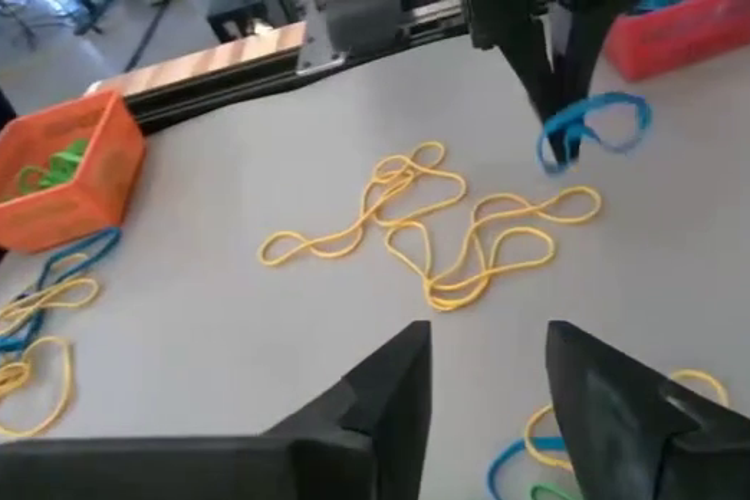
In the gripper's camera frame: up or down to point at the red basket at 663,40?
=> The gripper should go up.
Distance from the jaw tips to the red basket at 663,40 along the approach axis? I need it in mm.
=> 282mm ahead.
Would the gripper still be short of the orange basket at 30,221 after advancing 100mm in the direction it points?
=> Yep.
Horizontal alignment with the red basket at 663,40 requires moving which way, left or right?
=> I'd say right.
Could you tell me how far to the left or right the orange basket at 30,221 is from the fingers? I need it in mm.
=> 344mm to the left or so.
